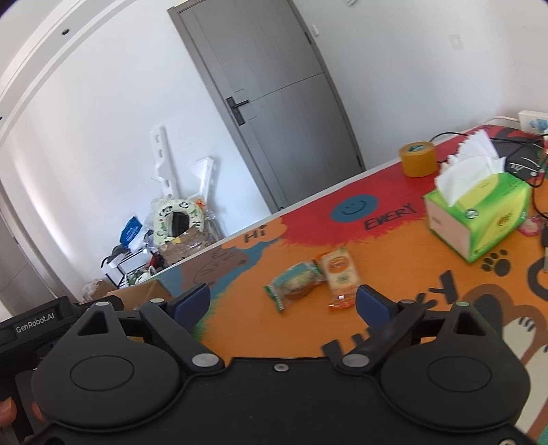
Prompt: I need to know if the green tissue box @ [480, 219] is closer than 0.1 metres to the camera.
Response: No

Prompt: Say which is more distant from the camera: the point at [185, 221] or the orange-labelled cracker packet @ [341, 274].
Response: The point at [185, 221]

Prompt: Give the depth of the point at [216, 184] relative to the camera. Answer in metres. Roughly is fine.
Response: Approx. 1.89 metres

Prompt: Who's closer to the camera, the point at [472, 281] or the point at [374, 156]?
Response: The point at [472, 281]

